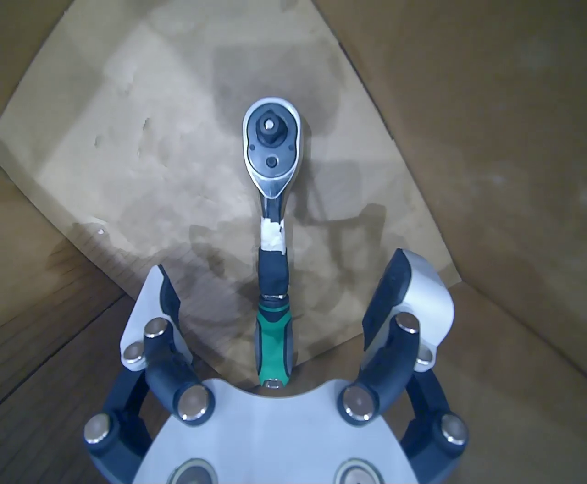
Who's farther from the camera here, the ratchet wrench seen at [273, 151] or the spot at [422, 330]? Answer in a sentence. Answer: Between the ratchet wrench seen at [273, 151] and the spot at [422, 330], the one lying at greater depth is the ratchet wrench seen at [273, 151].
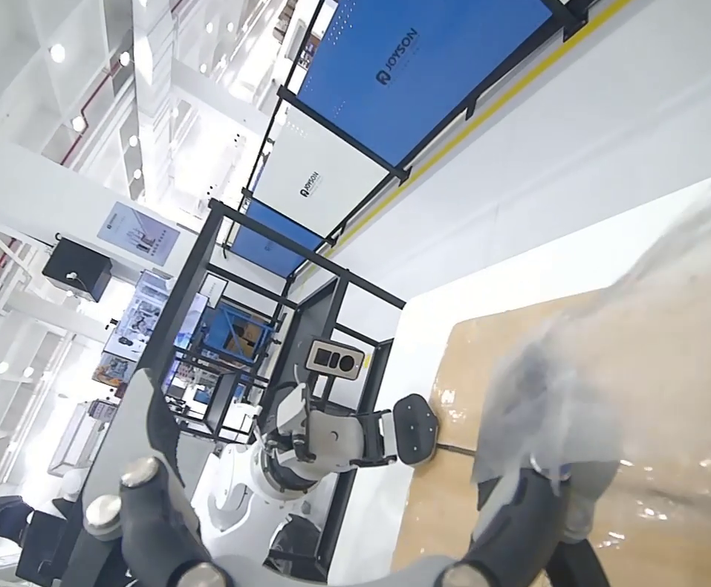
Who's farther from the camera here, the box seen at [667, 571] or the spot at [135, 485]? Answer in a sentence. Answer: Between the box seen at [667, 571] and the spot at [135, 485], the one lying at greater depth is the box seen at [667, 571].
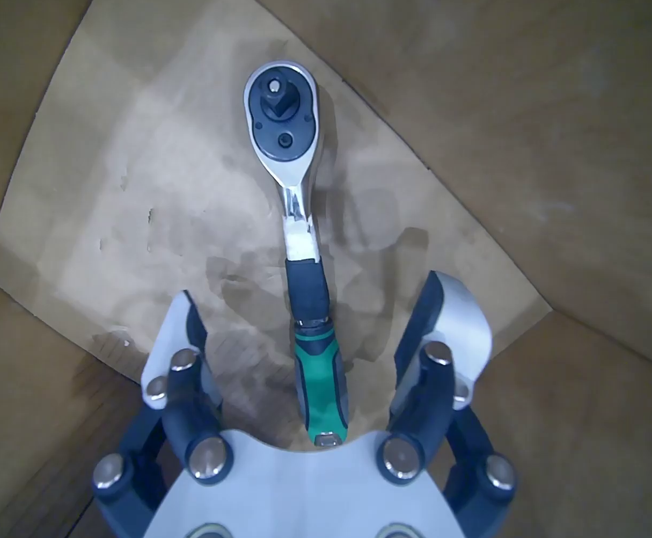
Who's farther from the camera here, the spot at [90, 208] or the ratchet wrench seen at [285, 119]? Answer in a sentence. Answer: Between the spot at [90, 208] and the ratchet wrench seen at [285, 119], the one lying at greater depth is the spot at [90, 208].
